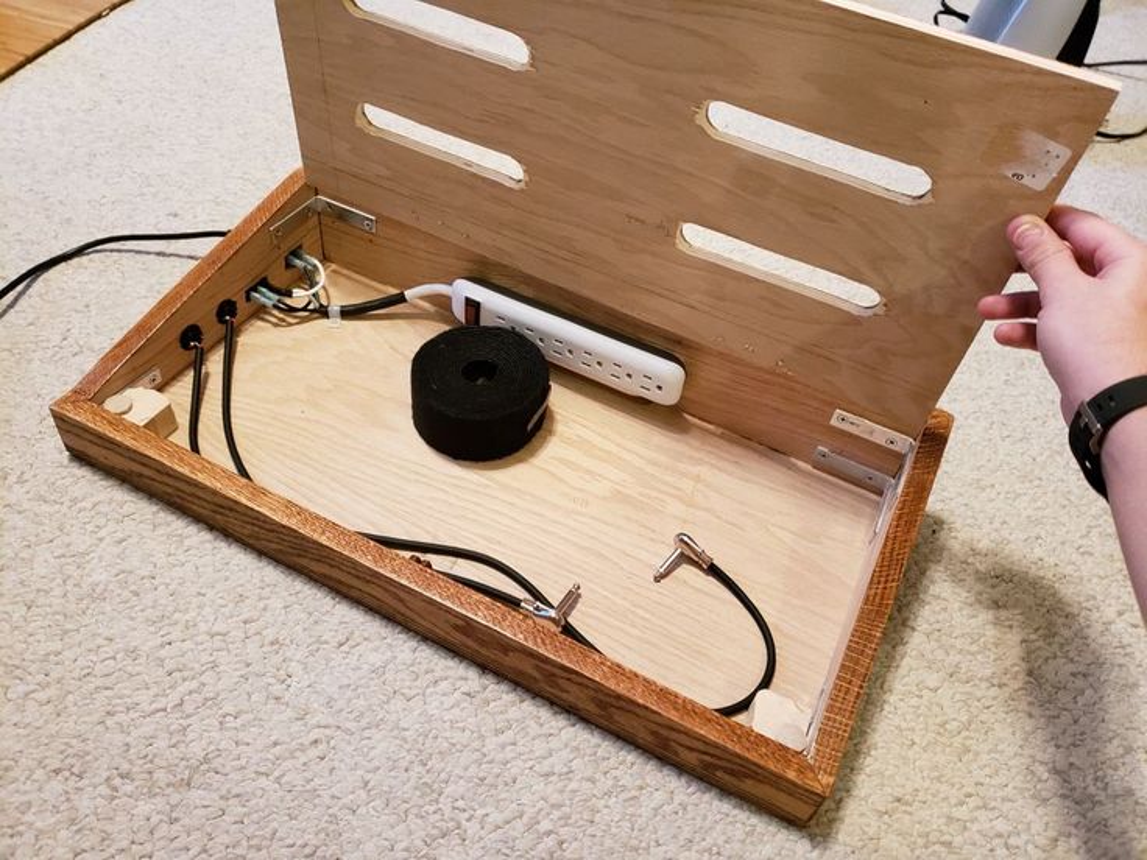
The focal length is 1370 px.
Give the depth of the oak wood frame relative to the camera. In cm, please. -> 102.4
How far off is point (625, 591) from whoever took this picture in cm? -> 112.0
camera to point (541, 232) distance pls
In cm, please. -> 116.4
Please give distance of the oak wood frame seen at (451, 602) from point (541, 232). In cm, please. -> 33.3
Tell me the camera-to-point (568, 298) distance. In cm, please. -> 120.7
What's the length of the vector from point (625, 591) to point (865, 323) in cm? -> 28.8
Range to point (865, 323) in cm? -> 107.3
